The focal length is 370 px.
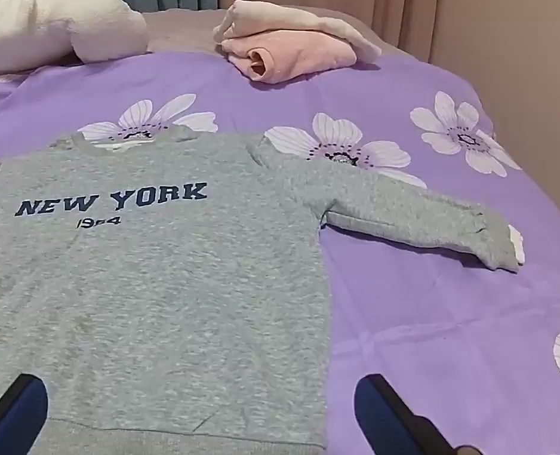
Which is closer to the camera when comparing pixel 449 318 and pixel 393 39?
pixel 449 318

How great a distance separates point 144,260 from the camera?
11.11 inches

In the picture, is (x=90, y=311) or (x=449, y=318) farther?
(x=449, y=318)

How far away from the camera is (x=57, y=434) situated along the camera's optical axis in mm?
161

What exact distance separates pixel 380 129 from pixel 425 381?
17.19 inches

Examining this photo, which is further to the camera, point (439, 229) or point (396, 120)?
point (396, 120)

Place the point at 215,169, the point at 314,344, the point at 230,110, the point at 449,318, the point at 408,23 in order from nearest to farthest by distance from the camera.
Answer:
1. the point at 314,344
2. the point at 449,318
3. the point at 215,169
4. the point at 230,110
5. the point at 408,23

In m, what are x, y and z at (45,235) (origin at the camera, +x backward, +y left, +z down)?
(-0.305, 0.227, 0.003)

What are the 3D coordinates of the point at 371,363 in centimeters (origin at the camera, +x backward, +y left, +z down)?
(-24.5, -6.9, 9.4)

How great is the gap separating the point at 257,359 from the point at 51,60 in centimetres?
68.4

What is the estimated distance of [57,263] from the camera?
0.890 ft

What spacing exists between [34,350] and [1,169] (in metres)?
0.331

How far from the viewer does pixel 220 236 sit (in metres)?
0.316

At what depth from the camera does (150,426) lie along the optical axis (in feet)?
0.582

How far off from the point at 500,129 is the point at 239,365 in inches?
49.13

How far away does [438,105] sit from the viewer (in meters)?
0.654

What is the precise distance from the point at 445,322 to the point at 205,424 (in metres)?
0.212

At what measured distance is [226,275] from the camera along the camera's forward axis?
28.6 cm

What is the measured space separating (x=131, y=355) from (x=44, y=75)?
60.0cm

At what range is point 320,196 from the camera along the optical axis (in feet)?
1.239

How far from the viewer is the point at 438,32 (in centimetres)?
130.5

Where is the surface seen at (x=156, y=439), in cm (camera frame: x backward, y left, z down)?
(-17.2, 6.6, 11.9)

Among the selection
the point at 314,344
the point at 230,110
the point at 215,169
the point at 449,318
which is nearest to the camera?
the point at 314,344
